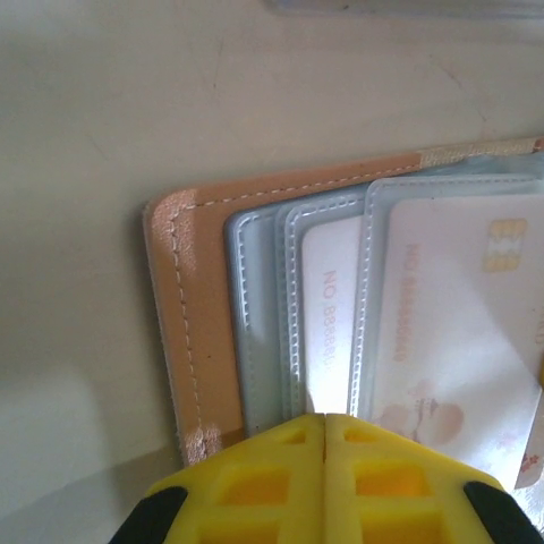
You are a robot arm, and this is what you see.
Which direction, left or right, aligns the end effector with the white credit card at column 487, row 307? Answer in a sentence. To center on the white credit card at column 487, row 307, the arm must translate right.
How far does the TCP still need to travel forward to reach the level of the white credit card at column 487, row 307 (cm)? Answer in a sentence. Ignoring sideways offset, the white credit card at column 487, row 307 is ahead of the fingertips along the gripper's axis by 1.6cm.
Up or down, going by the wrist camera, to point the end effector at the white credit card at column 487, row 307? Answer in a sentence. In the camera picture, the jaws need to travel toward the white credit card at column 487, row 307 by going up.
